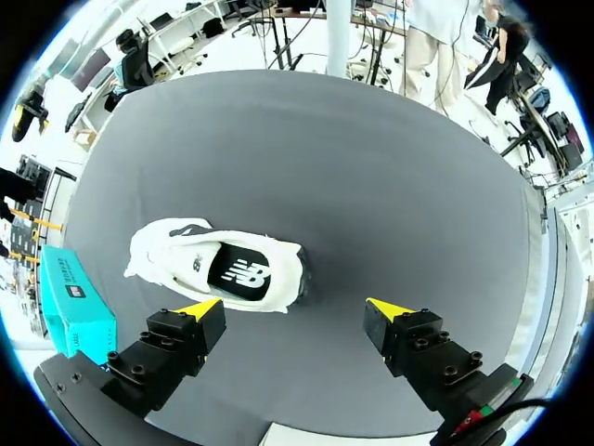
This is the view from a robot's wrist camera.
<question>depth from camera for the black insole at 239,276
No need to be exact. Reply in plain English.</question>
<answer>Relative to the camera, the black insole at 239,276 sits at a depth of 20 centimeters.</answer>
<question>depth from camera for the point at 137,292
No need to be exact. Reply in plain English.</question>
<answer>Relative to the camera, the point at 137,292 sits at a depth of 28 centimeters.</answer>
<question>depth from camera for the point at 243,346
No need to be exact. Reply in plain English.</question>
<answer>Relative to the camera, the point at 243,346 sits at a depth of 24 centimeters.</answer>
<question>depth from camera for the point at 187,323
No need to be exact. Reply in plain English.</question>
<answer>Relative to the camera, the point at 187,323 sits at a depth of 7 centimeters.</answer>
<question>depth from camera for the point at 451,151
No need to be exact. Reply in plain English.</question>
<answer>Relative to the camera, the point at 451,151 sits at a depth of 27 centimeters.</answer>
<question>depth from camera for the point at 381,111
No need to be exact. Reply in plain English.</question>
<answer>Relative to the camera, the point at 381,111 sits at a depth of 30 centimeters.</answer>
